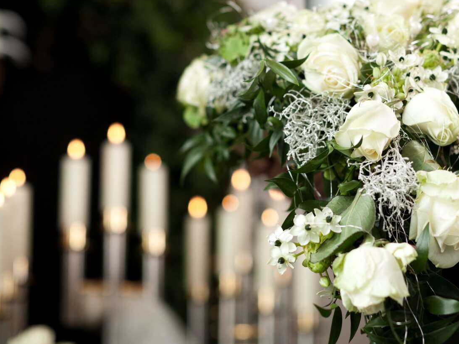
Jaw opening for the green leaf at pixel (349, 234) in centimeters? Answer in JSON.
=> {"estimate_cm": 3.2}
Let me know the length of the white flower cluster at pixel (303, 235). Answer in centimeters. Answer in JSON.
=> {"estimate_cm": 6.0}
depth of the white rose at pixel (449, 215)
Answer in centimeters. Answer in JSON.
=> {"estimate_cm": 54.8}
